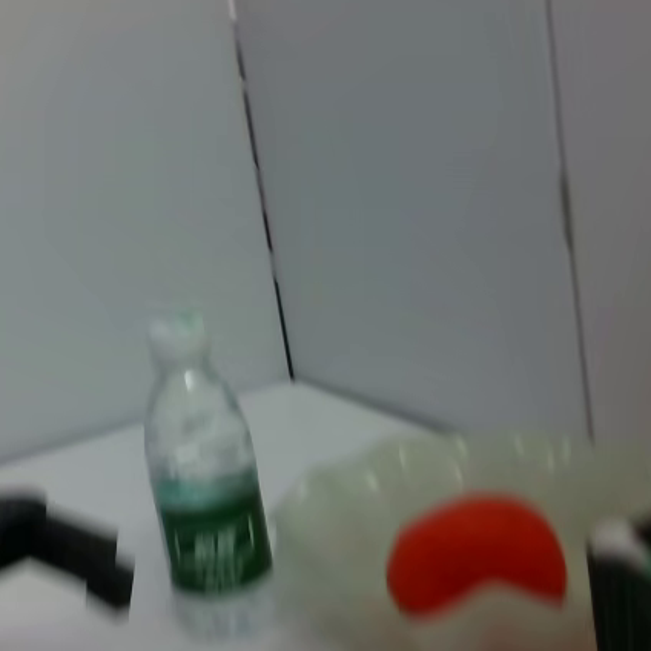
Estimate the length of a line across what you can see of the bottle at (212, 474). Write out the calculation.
Real size ≈ 5.6 cm
Opposite edges: (153, 485), (256, 467)
Size in pixels = √((256 - 153)² + (485 - 467)²) = 105 px
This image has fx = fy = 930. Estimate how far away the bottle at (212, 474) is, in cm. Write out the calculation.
Distance = focal length × real size / size in pixels = 930 × 5.6 / 105 = 49.6 cm
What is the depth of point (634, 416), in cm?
57.7
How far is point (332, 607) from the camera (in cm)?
51.6
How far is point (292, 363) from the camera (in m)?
0.97
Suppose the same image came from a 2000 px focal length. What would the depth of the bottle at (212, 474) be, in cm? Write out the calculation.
Distance = focal length × real size / size in pixels = 2000 × 5.6 / 105 = 106.7 cm
